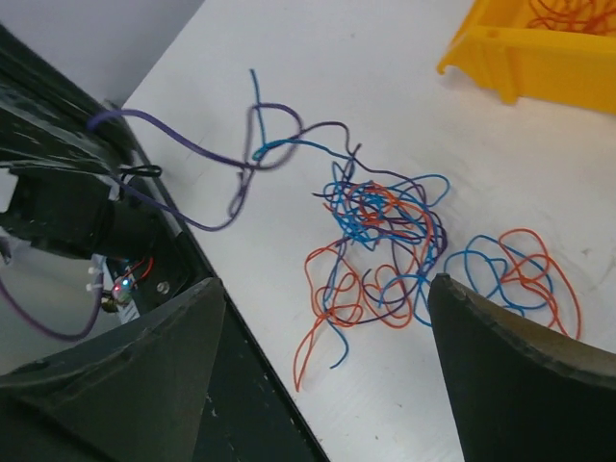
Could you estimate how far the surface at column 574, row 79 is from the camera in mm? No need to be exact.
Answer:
That's 252 mm.
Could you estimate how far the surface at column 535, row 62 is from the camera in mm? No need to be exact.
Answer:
That's 254 mm.
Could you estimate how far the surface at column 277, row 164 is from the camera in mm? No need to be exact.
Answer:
That's 431 mm.
